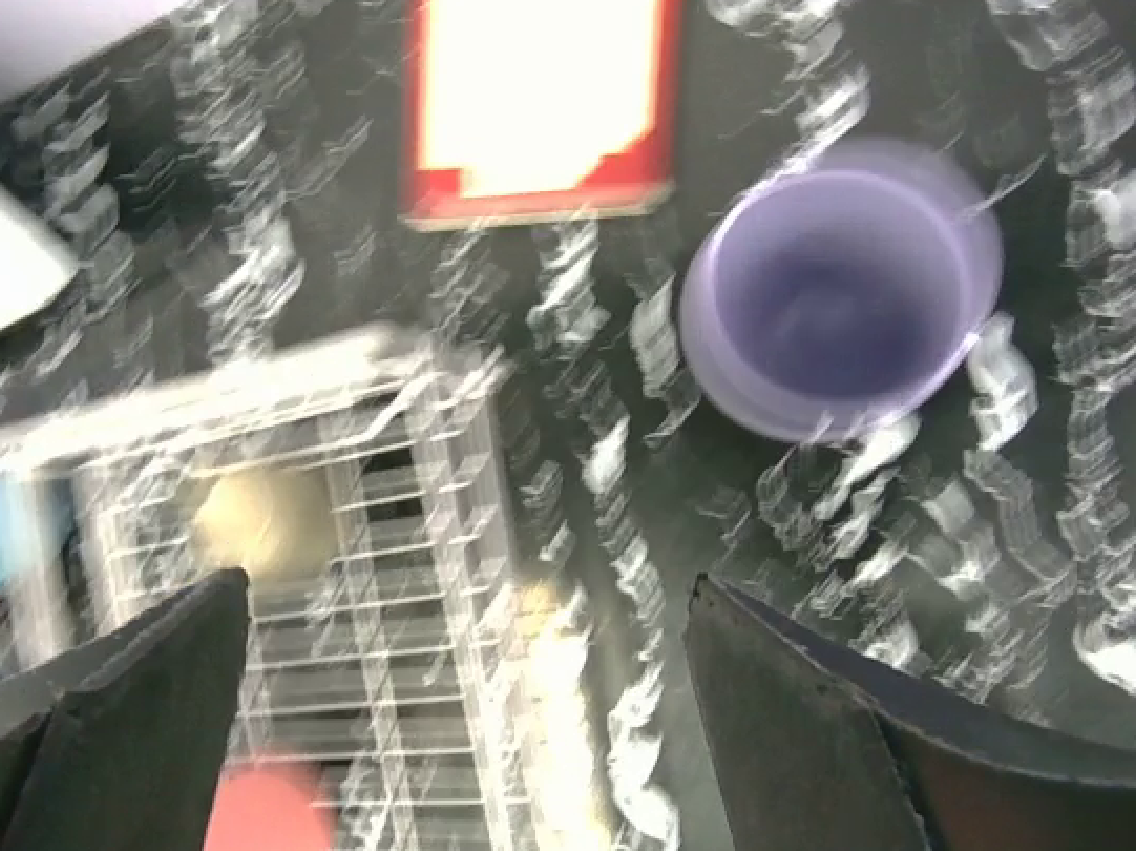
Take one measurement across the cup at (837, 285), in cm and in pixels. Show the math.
Real size ≈ 8.7 cm
Opposite edges: (780, 179), (906, 412)
Size in the image = √((906 - 780)² + (412 - 179)²) = 265 px
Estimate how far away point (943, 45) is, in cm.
36.1
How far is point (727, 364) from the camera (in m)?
0.293
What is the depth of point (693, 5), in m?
0.404
